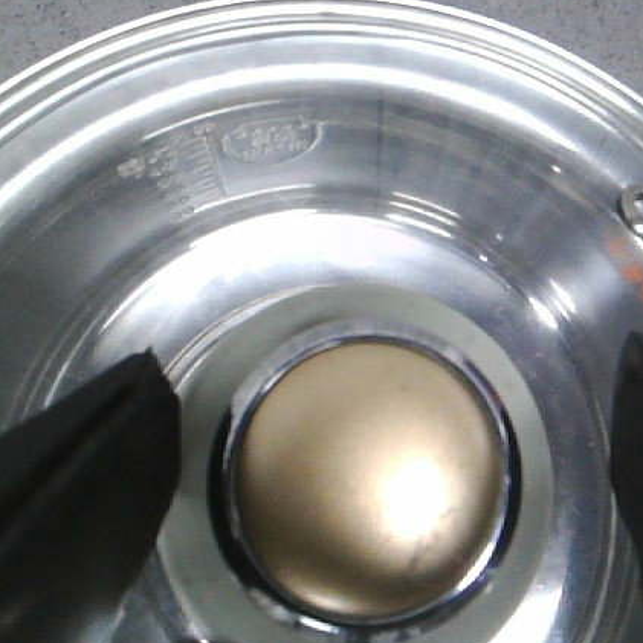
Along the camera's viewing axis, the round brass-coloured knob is 4 in out.
